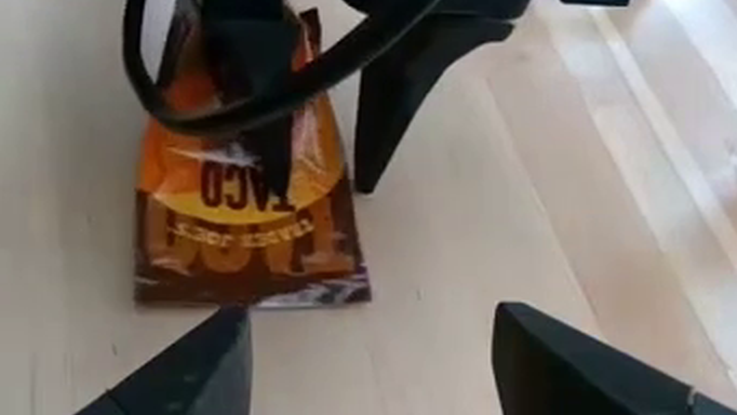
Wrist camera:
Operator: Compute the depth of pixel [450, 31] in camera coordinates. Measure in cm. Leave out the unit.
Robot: 22.4
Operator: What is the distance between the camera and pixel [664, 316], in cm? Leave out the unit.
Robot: 28.7
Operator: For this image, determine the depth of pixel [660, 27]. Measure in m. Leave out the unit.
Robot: 0.399
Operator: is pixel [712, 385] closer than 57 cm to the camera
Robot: yes
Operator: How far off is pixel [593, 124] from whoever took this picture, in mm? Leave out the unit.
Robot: 336
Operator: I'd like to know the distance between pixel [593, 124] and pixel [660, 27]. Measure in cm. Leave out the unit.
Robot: 10.2
